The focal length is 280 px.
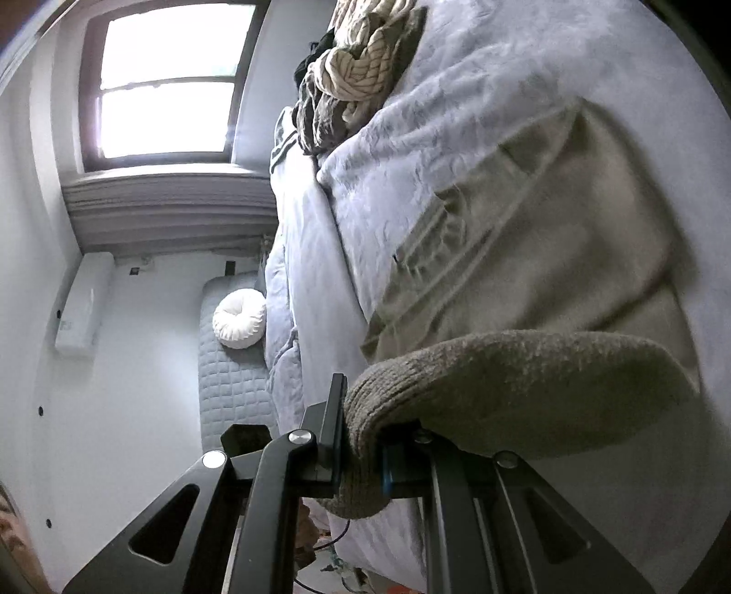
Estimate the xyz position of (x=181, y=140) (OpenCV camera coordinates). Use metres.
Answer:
(-1.243, -1.209, 1.418)

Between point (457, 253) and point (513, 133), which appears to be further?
point (457, 253)

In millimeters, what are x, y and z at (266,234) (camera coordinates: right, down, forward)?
(-752, -634, 2150)

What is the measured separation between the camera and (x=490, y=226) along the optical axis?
27.3 cm

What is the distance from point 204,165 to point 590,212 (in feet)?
6.586

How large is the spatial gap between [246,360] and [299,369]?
59.4cm

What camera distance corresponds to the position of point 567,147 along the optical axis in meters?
0.170

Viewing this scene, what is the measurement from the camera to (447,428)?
9.2 cm

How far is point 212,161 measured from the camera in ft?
5.356

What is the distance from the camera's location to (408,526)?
38.1 centimetres

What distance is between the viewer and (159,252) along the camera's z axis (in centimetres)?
185.3

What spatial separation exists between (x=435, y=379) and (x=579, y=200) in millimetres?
218

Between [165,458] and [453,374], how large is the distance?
192.5 cm

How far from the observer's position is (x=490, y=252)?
0.277 metres

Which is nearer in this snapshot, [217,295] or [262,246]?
[217,295]

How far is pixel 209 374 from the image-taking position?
1.453m

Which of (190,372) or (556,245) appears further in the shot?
(190,372)

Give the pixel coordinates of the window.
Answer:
(165, 87)
